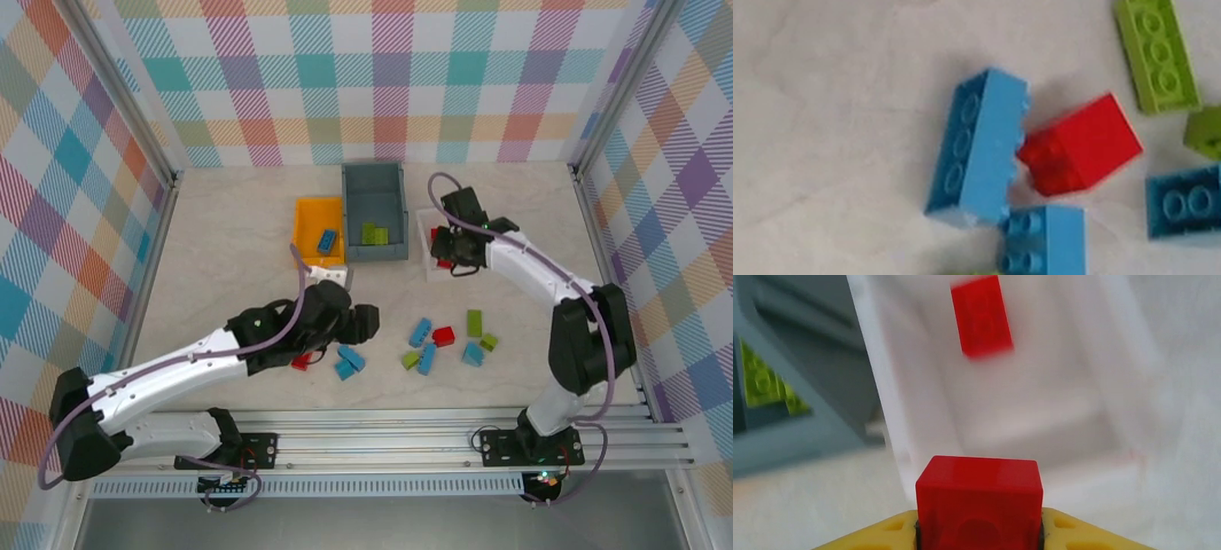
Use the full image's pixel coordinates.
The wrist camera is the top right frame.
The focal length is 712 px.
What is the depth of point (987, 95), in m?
0.296
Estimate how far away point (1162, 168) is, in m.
0.362
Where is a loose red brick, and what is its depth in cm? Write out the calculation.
Pixel: (1078, 143)
Edges: (1027, 177), (1127, 122)
Apparent span = √((1127 − 1027)² + (177 − 122)²) = 114 px
Actual span ≈ 5.1 cm
Depth = focal length × actual span / apparent span = 712 × 5.1 / 114 = 31.9 cm
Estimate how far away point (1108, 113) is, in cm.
31.7
